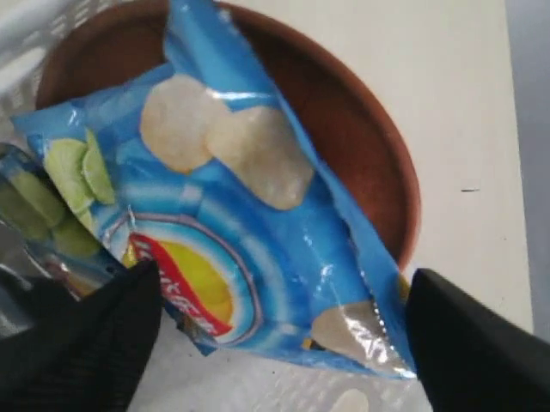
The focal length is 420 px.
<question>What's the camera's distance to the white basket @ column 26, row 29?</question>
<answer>186 mm</answer>
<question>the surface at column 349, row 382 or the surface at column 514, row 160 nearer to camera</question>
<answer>the surface at column 349, row 382</answer>
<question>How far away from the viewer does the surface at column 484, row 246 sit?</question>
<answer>363 mm</answer>
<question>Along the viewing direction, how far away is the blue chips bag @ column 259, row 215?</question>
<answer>102 mm</answer>
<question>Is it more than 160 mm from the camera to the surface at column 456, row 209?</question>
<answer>yep</answer>
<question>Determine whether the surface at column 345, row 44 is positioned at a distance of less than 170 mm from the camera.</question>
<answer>nope</answer>
